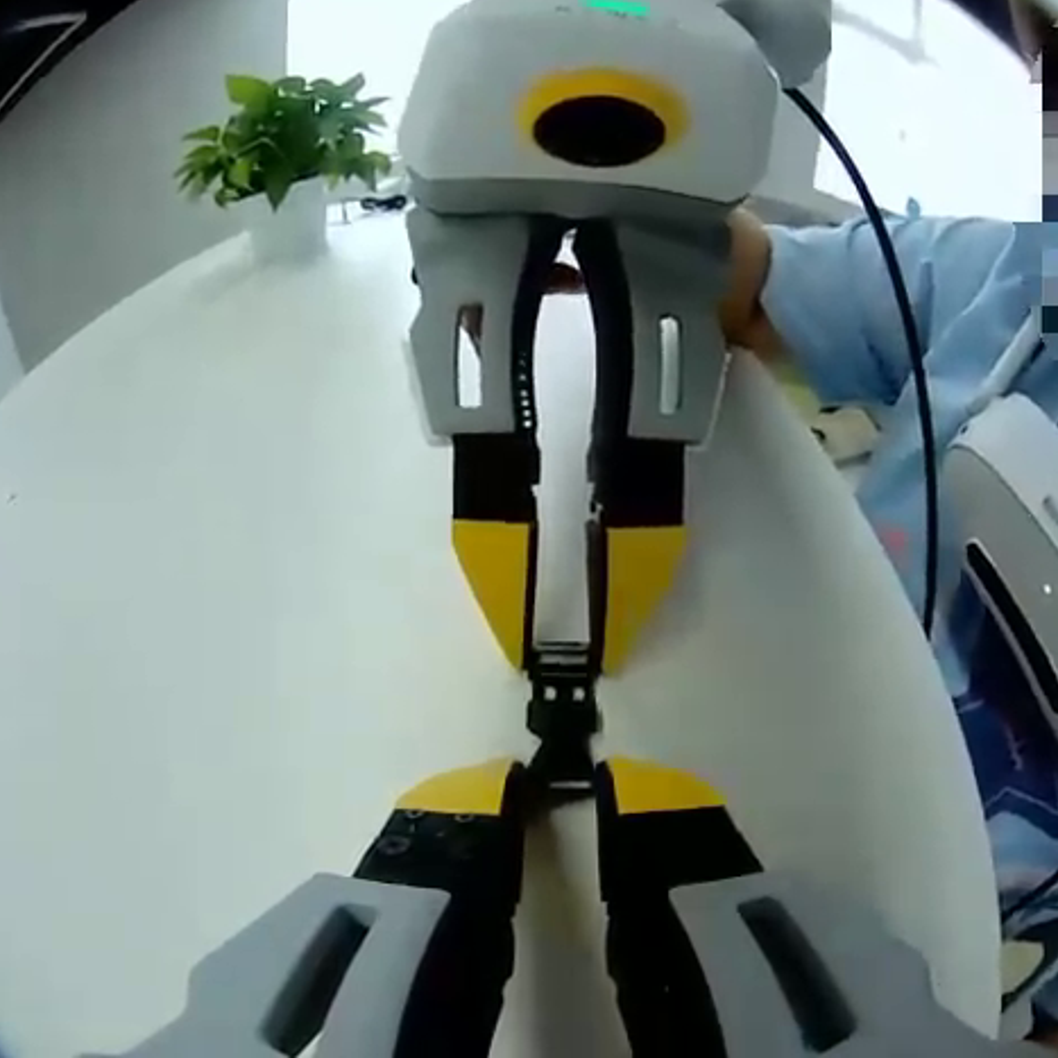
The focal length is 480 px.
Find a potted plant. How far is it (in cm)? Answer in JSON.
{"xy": [279, 180], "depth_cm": 46.1}
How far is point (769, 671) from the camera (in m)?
0.153
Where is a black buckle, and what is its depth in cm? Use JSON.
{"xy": [565, 719], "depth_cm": 13.8}
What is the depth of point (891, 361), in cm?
23.8
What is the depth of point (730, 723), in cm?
14.1
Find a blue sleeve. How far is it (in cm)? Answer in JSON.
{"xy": [828, 300], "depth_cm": 25.0}
